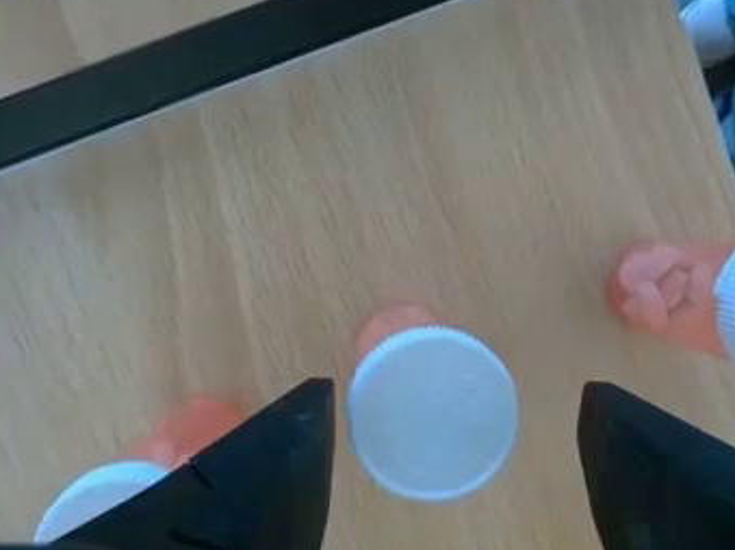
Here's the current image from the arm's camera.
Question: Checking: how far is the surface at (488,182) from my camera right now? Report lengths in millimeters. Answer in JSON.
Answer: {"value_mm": 165}

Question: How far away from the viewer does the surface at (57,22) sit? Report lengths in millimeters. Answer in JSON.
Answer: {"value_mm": 304}

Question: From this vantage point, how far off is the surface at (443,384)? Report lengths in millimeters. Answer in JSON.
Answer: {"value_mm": 108}

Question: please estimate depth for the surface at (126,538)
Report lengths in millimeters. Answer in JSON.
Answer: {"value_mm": 61}

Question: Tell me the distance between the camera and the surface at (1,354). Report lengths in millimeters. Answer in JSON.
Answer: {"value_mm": 164}

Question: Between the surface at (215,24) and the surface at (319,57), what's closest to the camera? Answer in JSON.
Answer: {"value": "surface at (215,24)"}

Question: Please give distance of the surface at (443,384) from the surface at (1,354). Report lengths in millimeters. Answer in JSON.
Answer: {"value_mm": 112}

